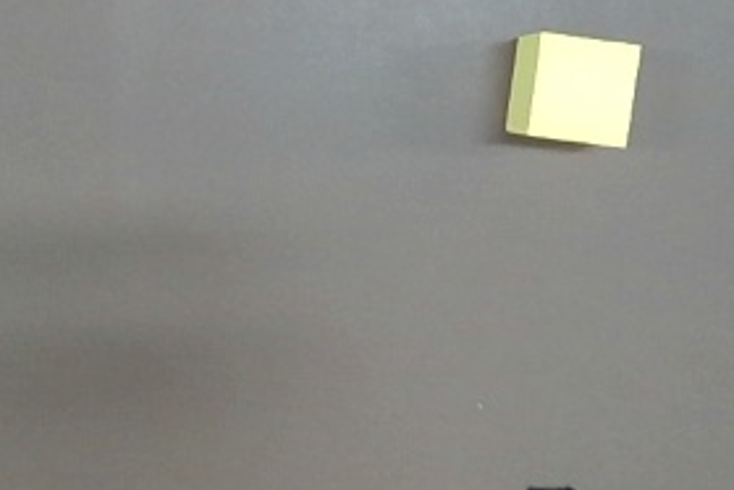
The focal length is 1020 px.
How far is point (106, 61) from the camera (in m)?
0.650
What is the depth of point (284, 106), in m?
0.654
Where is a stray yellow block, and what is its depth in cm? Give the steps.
Pixel: (570, 85)
Opposite edges: (565, 139), (580, 38)
Size in pixels = √((580 − 565)² + (139 − 38)²) = 102 px
Actual size ≈ 6.0 cm
Distance from the camera = focal length × actual size / size in pixels = 1020 × 6.0 / 102 = 60.0 cm
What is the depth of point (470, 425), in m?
0.671
